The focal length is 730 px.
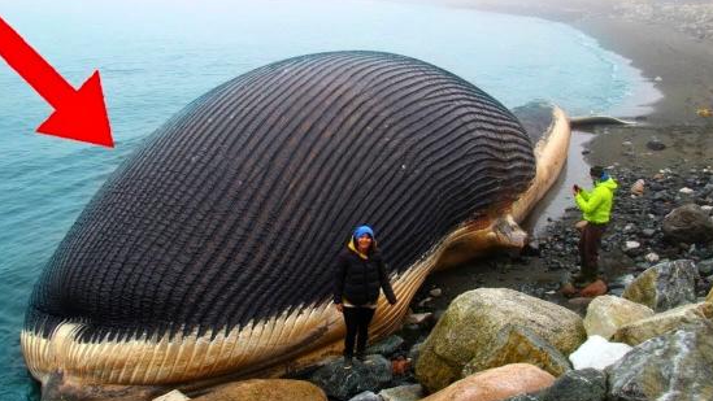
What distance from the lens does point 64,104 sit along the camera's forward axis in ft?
33.3

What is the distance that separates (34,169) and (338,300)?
43.6 feet

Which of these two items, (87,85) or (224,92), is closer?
(224,92)

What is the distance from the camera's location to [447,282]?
10243mm

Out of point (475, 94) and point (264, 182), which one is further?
point (475, 94)

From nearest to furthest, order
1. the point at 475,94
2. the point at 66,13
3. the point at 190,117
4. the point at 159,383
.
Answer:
the point at 159,383 < the point at 190,117 < the point at 475,94 < the point at 66,13

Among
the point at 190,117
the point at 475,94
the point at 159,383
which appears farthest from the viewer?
the point at 475,94

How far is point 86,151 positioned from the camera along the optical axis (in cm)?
1962

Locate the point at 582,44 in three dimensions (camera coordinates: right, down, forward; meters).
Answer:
(13.76, -9.49, 44.65)

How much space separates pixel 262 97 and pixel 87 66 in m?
31.5

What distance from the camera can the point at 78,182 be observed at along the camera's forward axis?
55.2ft

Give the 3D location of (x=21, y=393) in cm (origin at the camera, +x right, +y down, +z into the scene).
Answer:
(-377, 218, 818)

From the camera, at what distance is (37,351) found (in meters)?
7.85

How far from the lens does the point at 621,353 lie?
6.35 meters

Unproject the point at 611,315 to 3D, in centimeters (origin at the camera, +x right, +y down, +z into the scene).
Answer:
(250, 114, 719)

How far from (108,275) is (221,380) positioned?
1.59 metres

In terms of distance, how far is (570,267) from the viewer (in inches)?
407

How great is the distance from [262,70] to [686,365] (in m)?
6.07

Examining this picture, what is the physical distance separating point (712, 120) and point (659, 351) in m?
14.9

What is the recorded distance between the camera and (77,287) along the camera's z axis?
7.54 m

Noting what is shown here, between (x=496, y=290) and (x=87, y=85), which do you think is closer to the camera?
(x=496, y=290)

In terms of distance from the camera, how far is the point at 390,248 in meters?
8.48

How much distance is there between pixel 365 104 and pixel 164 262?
122 inches
